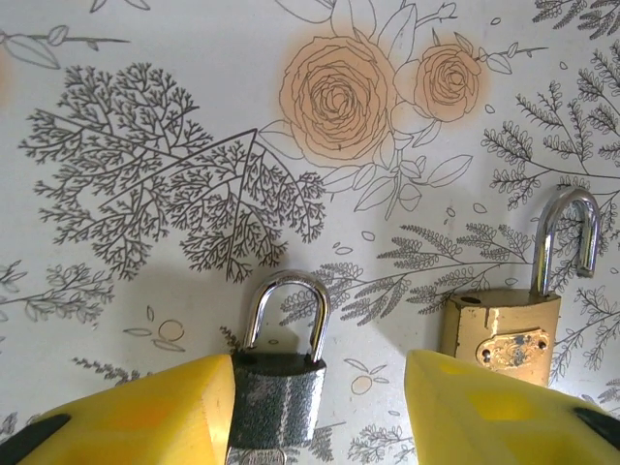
If someone pokes the right side of the brass padlock at pixel x=500, y=329 from the camera's perspective, does it slide farther or closer with respect to the small dark padlock at pixel x=278, y=387? -> closer
If you counted objects on each side of the photo's vertical midline, which side's count, left or right, would include the brass padlock at pixel x=500, y=329? -> right
